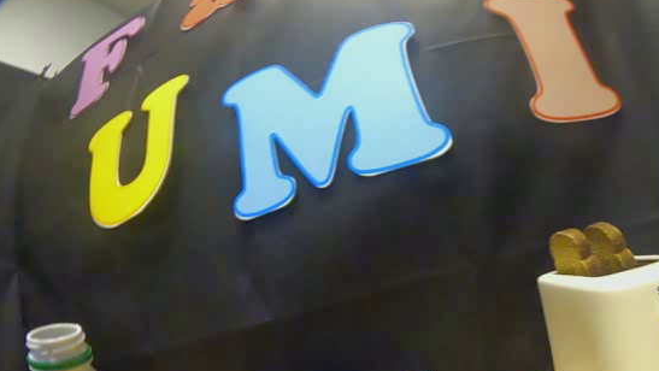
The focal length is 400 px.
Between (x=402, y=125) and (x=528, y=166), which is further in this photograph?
(x=402, y=125)

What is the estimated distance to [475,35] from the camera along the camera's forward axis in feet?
1.858

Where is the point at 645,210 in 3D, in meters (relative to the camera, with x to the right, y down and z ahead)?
(0.444, 0.008, 0.419)

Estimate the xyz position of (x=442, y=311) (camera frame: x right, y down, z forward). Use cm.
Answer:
(15.2, 19.3, 47.7)

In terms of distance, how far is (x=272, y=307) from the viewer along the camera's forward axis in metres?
0.553

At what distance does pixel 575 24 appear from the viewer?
0.529 m

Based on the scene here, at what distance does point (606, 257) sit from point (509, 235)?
17.7 centimetres

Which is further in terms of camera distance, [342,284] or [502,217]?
[342,284]

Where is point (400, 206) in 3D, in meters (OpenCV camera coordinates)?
(0.097, 0.033, 0.522)

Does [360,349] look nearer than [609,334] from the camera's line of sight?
No

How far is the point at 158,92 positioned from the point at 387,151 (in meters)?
0.533

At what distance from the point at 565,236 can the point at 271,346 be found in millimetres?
459

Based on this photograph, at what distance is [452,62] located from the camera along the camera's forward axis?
1.838 ft

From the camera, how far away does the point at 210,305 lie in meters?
0.588

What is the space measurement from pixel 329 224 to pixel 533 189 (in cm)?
29.1

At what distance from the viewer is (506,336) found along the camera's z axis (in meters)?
0.441

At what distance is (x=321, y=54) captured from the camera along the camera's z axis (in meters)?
0.635

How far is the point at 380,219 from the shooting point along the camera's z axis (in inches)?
20.72

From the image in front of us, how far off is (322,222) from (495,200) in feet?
0.804

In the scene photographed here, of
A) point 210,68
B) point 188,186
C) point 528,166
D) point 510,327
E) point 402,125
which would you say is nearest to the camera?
point 510,327

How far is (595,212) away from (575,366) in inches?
10.59

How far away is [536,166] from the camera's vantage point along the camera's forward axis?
48.4 cm

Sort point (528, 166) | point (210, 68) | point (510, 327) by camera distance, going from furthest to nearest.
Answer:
point (210, 68), point (528, 166), point (510, 327)
